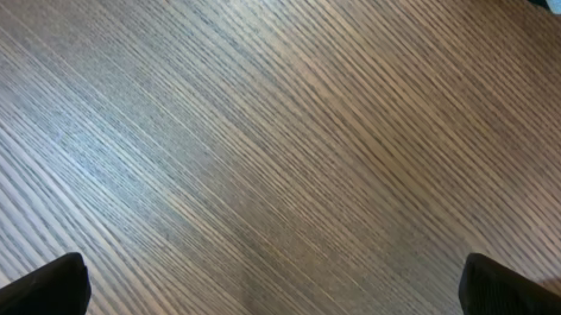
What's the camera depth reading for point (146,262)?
20.6 centimetres.
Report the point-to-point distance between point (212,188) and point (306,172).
4.7 centimetres.
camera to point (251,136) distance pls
18.5 centimetres.
